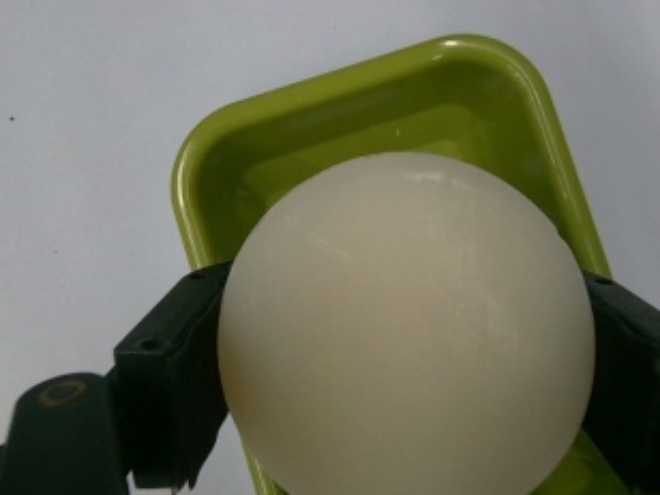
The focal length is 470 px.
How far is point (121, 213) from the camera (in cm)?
14.7
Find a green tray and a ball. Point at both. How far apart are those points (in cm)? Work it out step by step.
Green tray: pixel (448, 99), depth ≈ 12.3 cm
Ball: pixel (406, 328), depth ≈ 7.0 cm
Gap in the image plane ≈ 5.5 cm
Depth gap = 12.3 − 7.0 = 5.3 cm
Total distance = √(gap in the image plane² + depth gap²) = √(5.5² + 5.3²) = 7.6 cm
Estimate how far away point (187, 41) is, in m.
0.148
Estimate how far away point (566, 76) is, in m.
0.142
